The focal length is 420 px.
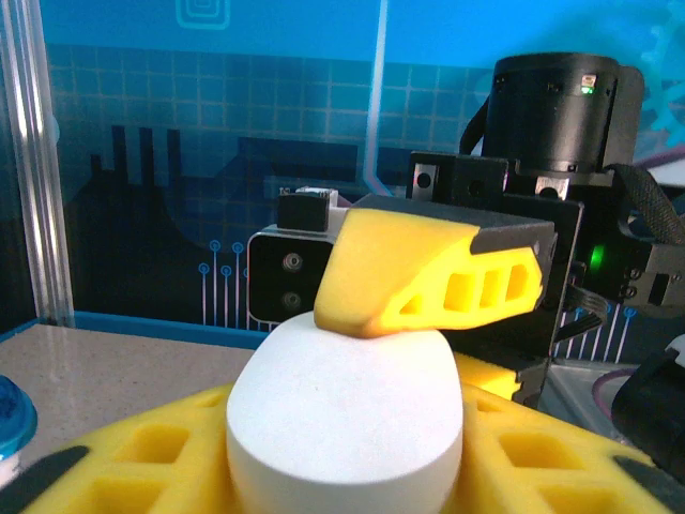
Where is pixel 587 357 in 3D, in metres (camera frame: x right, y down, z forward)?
(0.372, 0.153, 0.628)

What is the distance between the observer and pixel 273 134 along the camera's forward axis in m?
0.596

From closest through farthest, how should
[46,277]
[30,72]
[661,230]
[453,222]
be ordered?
[453,222]
[661,230]
[30,72]
[46,277]

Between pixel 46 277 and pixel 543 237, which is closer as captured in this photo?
pixel 543 237

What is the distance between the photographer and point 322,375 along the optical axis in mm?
74

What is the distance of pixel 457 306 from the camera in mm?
98

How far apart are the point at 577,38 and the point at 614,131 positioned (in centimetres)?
43.3

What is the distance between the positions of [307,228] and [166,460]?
121 millimetres

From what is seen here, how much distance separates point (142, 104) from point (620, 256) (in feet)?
2.052

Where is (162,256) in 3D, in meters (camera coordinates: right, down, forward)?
(-0.288, 0.000, 0.663)

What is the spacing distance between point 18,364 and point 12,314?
0.148m

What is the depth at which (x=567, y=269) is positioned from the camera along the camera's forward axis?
0.428 ft

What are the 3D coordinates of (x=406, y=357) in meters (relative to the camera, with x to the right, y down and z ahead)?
(0.012, 0.019, 0.079)

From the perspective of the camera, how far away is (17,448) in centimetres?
27.0

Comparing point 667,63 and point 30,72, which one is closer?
point 667,63

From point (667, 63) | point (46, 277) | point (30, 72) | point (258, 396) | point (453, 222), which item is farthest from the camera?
point (46, 277)

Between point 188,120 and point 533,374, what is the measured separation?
598mm

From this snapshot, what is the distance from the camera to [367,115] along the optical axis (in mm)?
576

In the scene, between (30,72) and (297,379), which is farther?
(30,72)

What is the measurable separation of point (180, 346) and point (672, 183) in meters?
0.579

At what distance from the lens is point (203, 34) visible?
57.0 cm

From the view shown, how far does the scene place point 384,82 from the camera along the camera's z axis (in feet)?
1.849

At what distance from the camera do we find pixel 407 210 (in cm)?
10.2
